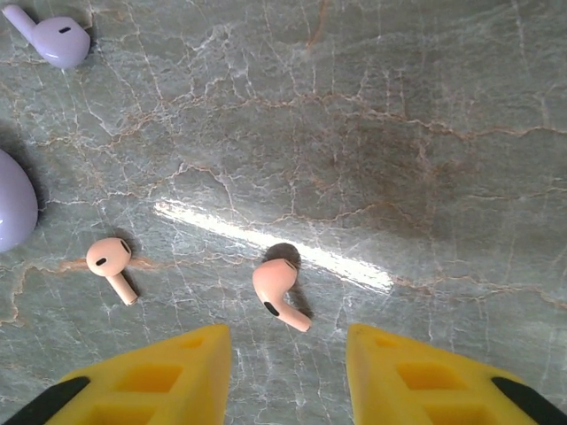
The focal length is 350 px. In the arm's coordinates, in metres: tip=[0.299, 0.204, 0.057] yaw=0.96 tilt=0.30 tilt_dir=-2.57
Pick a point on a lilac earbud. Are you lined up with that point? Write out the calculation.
Lilac earbud: pixel (56, 37)
Spot straight below the gripper: (317, 268)
Error right in the image ≈ -0.087 m
Error up in the image ≈ 0.081 m
Image right, in the arm's axes = (cos(yaw), sin(yaw)) = (cos(0.96), sin(0.96)) = (0.574, 0.819)
Image up, in the arm's axes = (-sin(yaw), cos(yaw)) = (-0.819, 0.574)
Move = error right × image right + error up × image up = -0.087 × (0.574, 0.819) + 0.081 × (-0.819, 0.574) = (-0.116, -0.025) m
Target = tip + move = (0.299, 0.204) + (-0.116, -0.025) = (0.183, 0.179) m
Length of the move = √((-0.116)² + (-0.025)²) = 0.119 m
Lined up (within 0.02 m)? 0.119 ≥ 0.02, so no
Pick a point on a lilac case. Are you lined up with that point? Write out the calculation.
Lilac case: pixel (10, 213)
Spot straight below the gripper: (317, 268)
Error right in the image ≈ -0.123 m
Error up in the image ≈ 0.017 m
Image right, in the arm's axes = (cos(yaw), sin(yaw)) = (cos(0.96), sin(0.96)) = (0.574, 0.819)
Image up, in the arm's axes = (-sin(yaw), cos(yaw)) = (-0.819, 0.574)
Move = error right × image right + error up × image up = -0.123 × (0.574, 0.819) + 0.017 × (-0.819, 0.574) = (-0.085, -0.091) m
Target = tip + move = (0.299, 0.204) + (-0.085, -0.091) = (0.214, 0.113) m
Length of the move = √((-0.085)² + (-0.091)²) = 0.125 m
Lined up (within 0.02 m)? 0.125 ≥ 0.02, so no
